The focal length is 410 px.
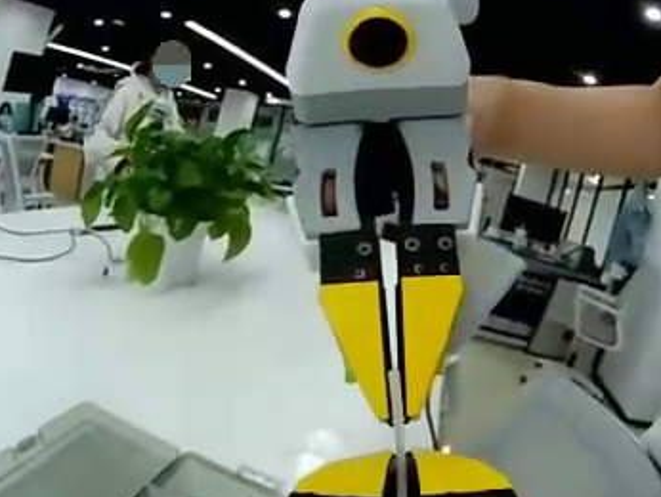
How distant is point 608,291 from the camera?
2310 mm

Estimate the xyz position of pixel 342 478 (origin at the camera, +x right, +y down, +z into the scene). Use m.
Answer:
(0.001, 0.055, 0.085)

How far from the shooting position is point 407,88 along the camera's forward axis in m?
0.16

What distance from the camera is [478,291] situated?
3.949 feet

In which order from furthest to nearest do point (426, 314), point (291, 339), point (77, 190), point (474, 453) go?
point (77, 190) > point (291, 339) > point (474, 453) > point (426, 314)

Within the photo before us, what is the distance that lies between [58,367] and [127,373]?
0.09 m

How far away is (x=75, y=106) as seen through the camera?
4.30 meters

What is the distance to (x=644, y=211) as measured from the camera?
2126mm

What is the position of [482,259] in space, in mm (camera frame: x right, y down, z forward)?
(532, 34, 1348)

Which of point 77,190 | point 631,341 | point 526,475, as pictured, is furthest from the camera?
point 77,190

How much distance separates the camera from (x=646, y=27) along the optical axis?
7.122 ft

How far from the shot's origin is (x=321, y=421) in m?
0.42

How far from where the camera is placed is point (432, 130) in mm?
170

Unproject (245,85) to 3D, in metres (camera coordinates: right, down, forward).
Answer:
(-1.174, -2.137, 4.942)

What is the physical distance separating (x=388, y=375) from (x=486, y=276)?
3.951ft

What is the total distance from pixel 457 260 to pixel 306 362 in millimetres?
449

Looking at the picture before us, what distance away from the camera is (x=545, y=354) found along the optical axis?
2720 millimetres

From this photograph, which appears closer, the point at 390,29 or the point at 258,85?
the point at 390,29

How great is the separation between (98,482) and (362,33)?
0.32m

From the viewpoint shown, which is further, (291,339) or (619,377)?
(619,377)

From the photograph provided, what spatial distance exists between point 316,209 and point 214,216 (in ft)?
1.83

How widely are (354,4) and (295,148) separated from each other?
6.9cm

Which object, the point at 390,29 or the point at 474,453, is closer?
the point at 390,29
